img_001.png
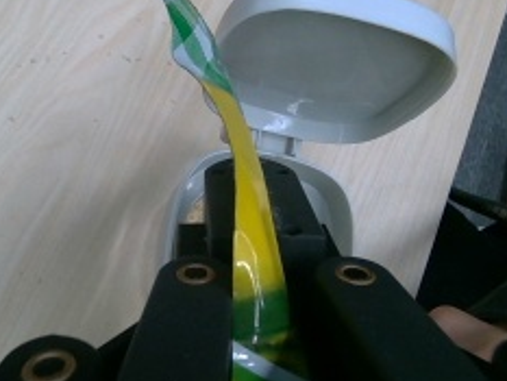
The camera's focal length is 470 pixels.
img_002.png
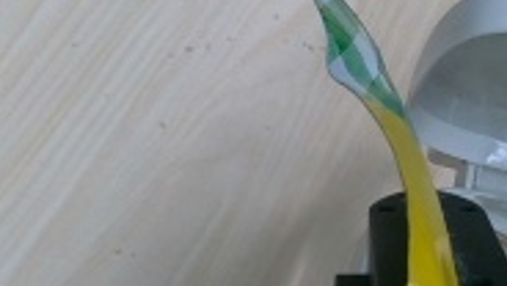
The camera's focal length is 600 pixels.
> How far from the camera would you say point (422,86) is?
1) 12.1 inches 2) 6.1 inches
2
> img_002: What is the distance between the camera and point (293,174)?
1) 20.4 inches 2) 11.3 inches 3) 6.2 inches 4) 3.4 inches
2
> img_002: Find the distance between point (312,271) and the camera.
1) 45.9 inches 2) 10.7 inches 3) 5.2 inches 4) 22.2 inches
2
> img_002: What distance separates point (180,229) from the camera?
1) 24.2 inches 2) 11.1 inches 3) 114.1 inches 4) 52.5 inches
2
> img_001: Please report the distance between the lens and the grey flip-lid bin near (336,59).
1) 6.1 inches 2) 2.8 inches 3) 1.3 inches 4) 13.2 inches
1
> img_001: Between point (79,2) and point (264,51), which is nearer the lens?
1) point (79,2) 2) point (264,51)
2
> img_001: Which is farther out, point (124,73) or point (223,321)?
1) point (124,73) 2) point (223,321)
1
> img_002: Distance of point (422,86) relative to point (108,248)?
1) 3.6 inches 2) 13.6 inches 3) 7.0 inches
3
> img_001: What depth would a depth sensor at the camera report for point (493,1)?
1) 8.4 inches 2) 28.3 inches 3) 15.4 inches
3
